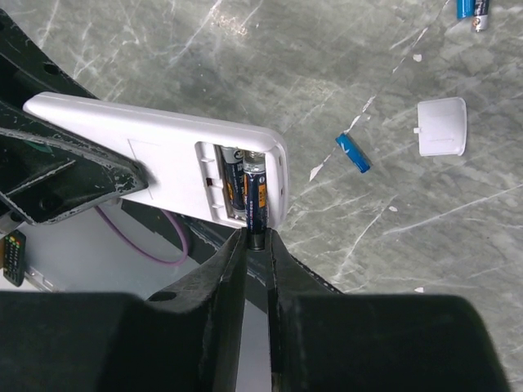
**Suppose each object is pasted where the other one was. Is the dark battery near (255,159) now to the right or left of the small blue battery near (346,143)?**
right

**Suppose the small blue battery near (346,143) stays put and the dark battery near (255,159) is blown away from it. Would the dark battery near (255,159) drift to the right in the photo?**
no

